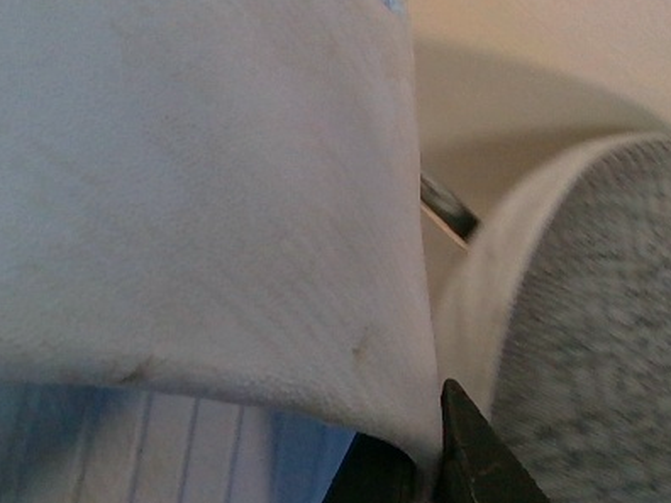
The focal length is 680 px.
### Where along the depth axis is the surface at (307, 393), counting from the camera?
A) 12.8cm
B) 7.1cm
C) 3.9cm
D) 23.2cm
B)

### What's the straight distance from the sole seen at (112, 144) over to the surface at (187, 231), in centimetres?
1.2cm

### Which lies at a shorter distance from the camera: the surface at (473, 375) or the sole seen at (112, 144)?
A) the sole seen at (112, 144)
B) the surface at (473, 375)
A)

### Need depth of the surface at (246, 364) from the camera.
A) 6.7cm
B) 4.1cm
A)

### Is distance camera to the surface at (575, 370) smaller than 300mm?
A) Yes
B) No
A)

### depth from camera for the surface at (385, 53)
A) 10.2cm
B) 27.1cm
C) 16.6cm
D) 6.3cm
A)

